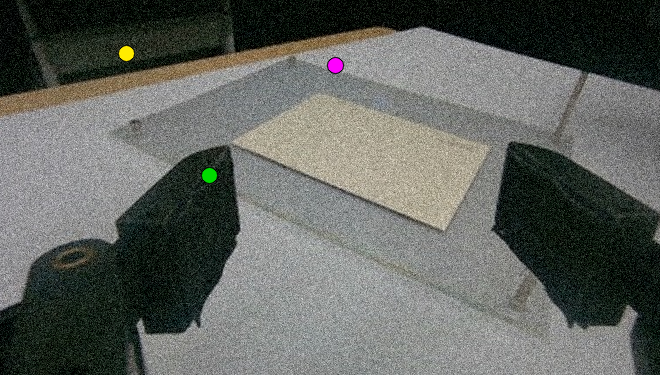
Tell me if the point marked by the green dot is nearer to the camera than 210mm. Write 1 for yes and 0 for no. 1
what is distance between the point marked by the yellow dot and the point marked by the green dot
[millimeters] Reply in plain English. The actual distance between the point marked by the yellow dot and the point marked by the green dot is close to 1845mm.
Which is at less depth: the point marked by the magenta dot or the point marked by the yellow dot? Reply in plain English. Comparing the point marked by the magenta dot and the point marked by the yellow dot, the smaller distance from the camera belongs to the point marked by the magenta dot.
